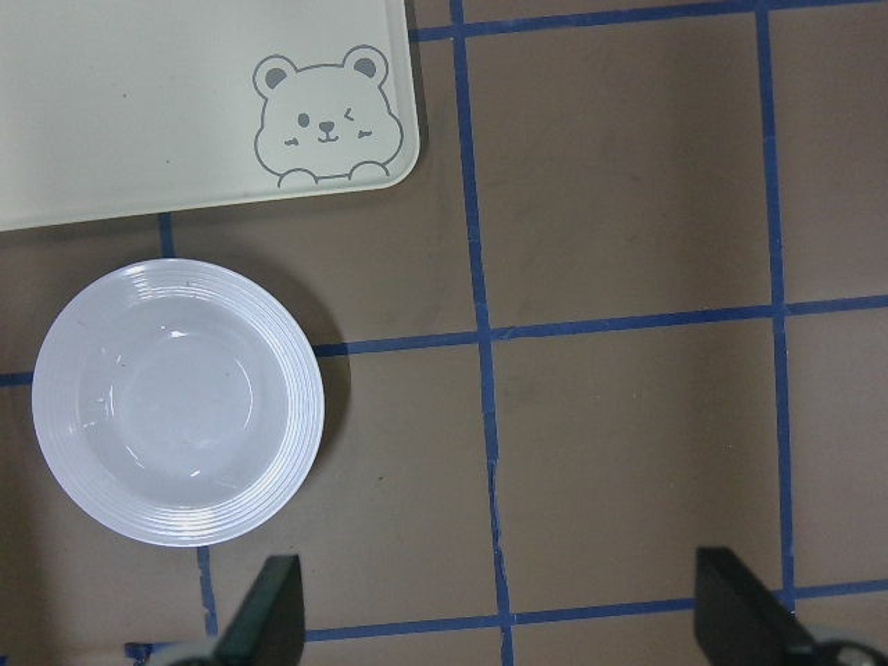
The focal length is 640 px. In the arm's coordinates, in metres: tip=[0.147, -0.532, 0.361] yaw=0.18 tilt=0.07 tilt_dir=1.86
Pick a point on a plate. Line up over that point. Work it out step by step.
Plate: pixel (176, 398)
Spot straight below the gripper: (467, 395)
Error right in the image ≈ -0.234 m
Error up in the image ≈ 0.002 m
Image right, in the arm's axes = (cos(yaw), sin(yaw)) = (cos(0.18), sin(0.18)) = (0.984, 0.179)
Image up, in the arm's axes = (-sin(yaw), cos(yaw)) = (-0.179, 0.984)
Move = error right × image right + error up × image up = -0.234 × (0.984, 0.179) + 0.002 × (-0.179, 0.984) = (-0.231, -0.040) m
Goal = tip + move = (0.147, -0.532) + (-0.231, -0.040) = (-0.084, -0.572) m
Length of the move = √((-0.231)² + (-0.040)²) = 0.234 m
Already lined up (within 0.02 m)? 0.234 ≥ 0.02, so no
